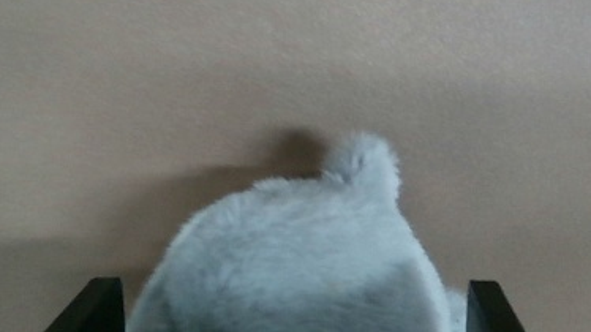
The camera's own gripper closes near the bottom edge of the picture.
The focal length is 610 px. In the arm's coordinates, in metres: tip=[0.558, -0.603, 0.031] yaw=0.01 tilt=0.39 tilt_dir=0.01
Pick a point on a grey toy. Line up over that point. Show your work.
Grey toy: at (289, 253)
Spot straight below the gripper: (295, 317)
Error right in the picture ≈ -0.006 m
Error up in the picture ≈ 0.022 m
Picture right, in the arm's axes = (cos(yaw), sin(yaw)) = (cos(0.01), sin(0.01)) = (1.000, 0.010)
Picture up, in the arm's axes = (-sin(yaw), cos(yaw)) = (-0.010, 1.000)
Move = error right × picture right + error up × picture up = -0.006 × (1.000, 0.010) + 0.022 × (-0.010, 1.000) = (-0.006, 0.022) m
Goal = tip + move = (0.558, -0.603) + (-0.006, 0.022) = (0.552, -0.581) m
Length of the move = √((-0.006)² + 0.022²) = 0.023 m
Lined up before the move (within 0.02 m)? 0.023 ≥ 0.02, so no
